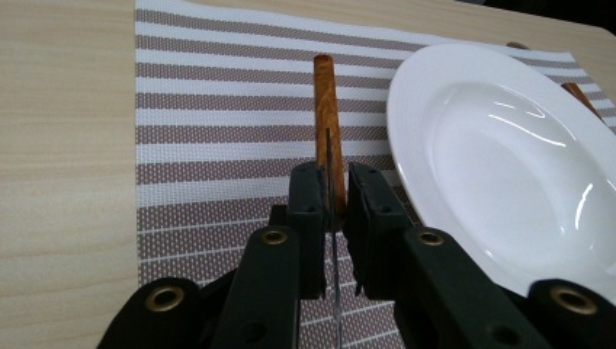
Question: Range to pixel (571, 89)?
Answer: ~30.7 cm

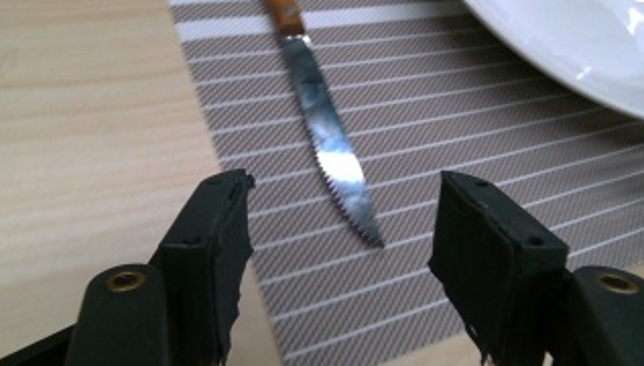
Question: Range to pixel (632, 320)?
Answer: ~6.2 cm

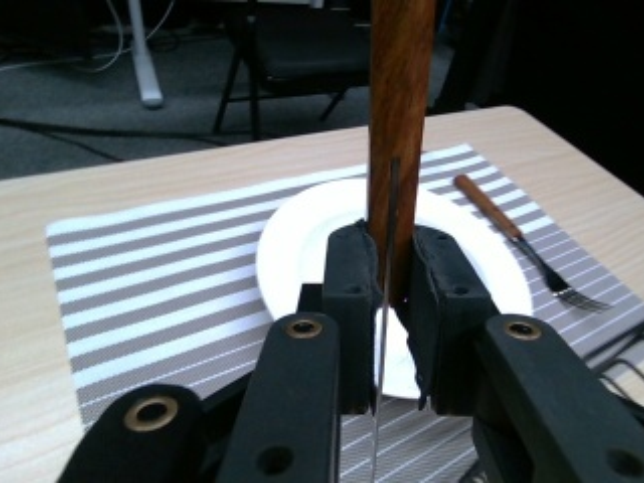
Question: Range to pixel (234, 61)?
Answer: ~121.0 cm

